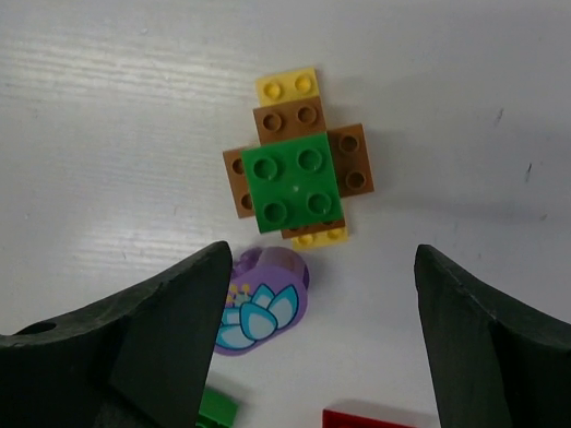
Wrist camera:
How far left/right must the TCP travel to sit in line with the green square brick at (292,180), in millimetres?
left: 11
How far past the fingertips, in the pointing direction, is the green square brick at (292,180), in millimetres? Just the number.
23
